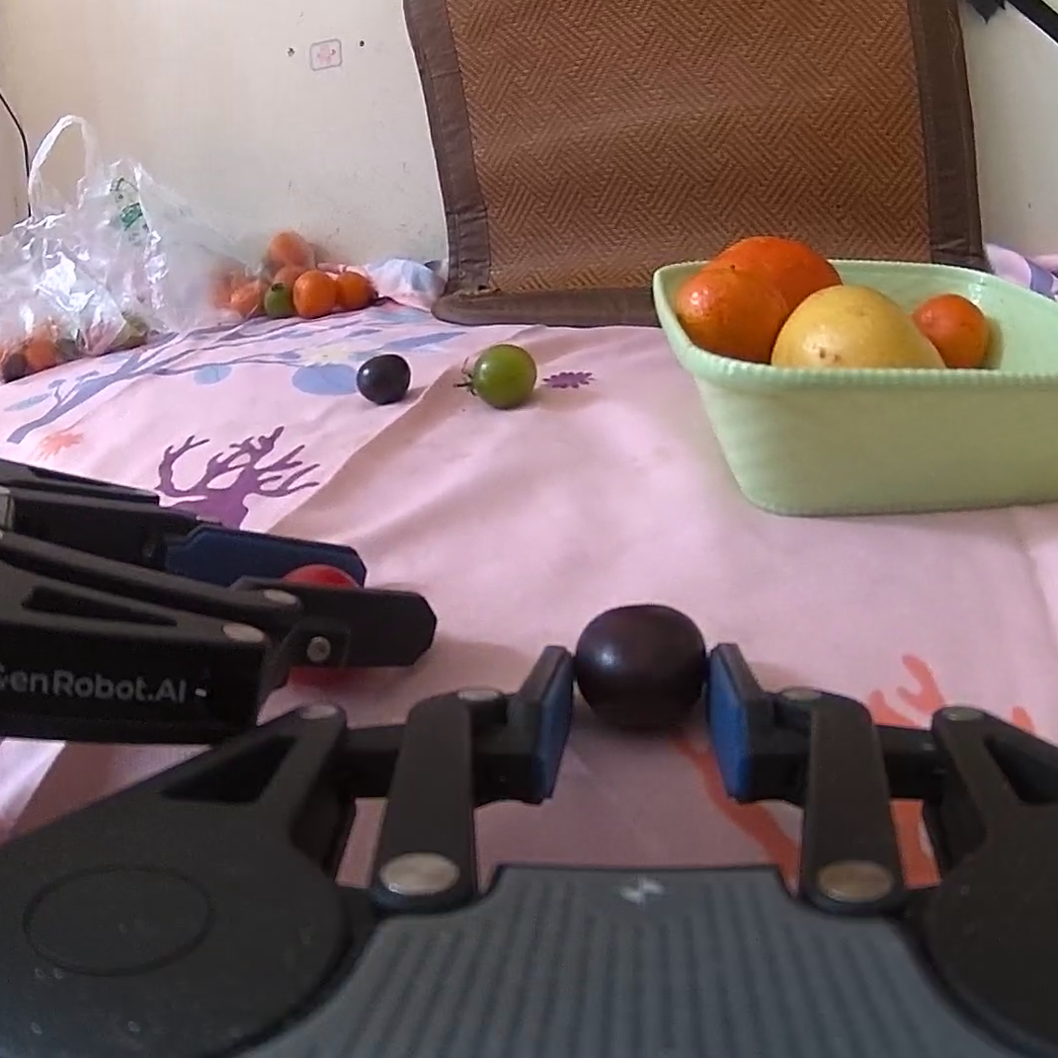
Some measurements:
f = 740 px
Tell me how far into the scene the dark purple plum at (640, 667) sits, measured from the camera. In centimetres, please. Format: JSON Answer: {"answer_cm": 14.1}
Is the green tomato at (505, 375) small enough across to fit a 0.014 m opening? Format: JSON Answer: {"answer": false}
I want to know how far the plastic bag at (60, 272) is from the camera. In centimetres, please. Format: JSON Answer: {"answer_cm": 48.5}
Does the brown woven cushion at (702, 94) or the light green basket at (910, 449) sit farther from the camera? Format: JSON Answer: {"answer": "brown woven cushion"}
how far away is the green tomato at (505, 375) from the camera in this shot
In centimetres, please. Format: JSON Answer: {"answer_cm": 31.4}
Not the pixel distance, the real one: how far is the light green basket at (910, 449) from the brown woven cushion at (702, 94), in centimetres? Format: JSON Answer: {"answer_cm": 34.6}
